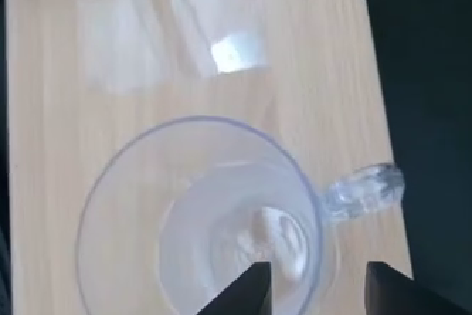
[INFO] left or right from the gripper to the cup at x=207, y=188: left
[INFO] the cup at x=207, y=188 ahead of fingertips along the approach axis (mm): 98
